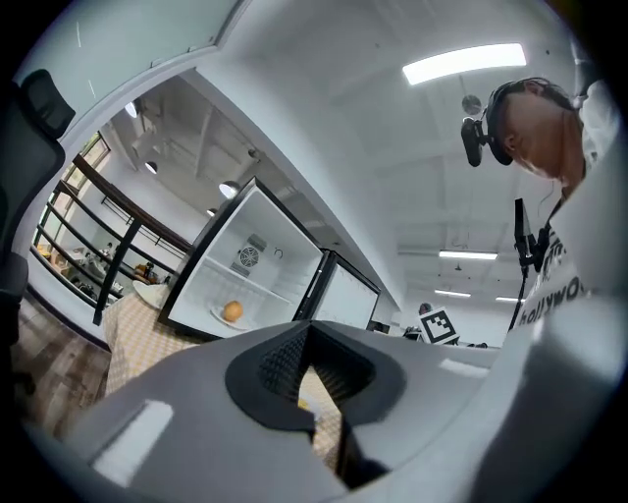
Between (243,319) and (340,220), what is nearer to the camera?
(243,319)

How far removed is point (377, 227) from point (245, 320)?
316.0cm

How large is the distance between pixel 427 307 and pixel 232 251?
269.0cm

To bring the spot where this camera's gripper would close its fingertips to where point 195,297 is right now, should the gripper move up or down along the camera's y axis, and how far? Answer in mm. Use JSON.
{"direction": "down", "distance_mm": 127}

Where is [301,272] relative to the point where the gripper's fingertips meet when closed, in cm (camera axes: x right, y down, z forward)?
(-6.0, 4.8, 55.0)

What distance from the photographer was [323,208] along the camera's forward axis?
201.4cm

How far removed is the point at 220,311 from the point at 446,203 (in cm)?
410.7

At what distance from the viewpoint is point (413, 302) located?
5332mm

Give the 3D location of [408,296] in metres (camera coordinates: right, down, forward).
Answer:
(4.101, 1.979, 5.581)

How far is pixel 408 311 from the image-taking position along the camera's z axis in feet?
17.124

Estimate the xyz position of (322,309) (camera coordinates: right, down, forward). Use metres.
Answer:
(0.036, 0.240, 0.569)

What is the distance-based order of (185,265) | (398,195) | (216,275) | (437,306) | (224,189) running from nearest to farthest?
1. (185,265)
2. (216,275)
3. (224,189)
4. (398,195)
5. (437,306)

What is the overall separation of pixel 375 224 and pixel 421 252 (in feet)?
7.724

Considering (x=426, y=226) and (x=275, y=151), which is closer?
(x=275, y=151)

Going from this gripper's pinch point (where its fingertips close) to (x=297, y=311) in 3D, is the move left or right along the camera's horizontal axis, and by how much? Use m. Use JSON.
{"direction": "left", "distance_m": 0.070}

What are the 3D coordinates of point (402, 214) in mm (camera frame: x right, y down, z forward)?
(2327, -927, 3457)

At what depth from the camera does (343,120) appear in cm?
211.7

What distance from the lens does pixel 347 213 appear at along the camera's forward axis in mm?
2280

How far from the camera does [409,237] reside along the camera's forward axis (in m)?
3.985

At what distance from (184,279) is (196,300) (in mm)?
250

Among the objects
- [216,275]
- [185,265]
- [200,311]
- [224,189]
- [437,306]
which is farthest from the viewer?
[437,306]

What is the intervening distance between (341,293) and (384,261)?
3.357 metres

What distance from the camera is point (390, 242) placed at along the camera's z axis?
147.89 inches

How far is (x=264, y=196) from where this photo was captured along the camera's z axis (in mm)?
442

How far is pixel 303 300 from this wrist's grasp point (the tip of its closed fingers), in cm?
50.1

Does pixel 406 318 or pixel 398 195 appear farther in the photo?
pixel 406 318

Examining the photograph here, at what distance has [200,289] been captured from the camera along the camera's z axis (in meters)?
0.484
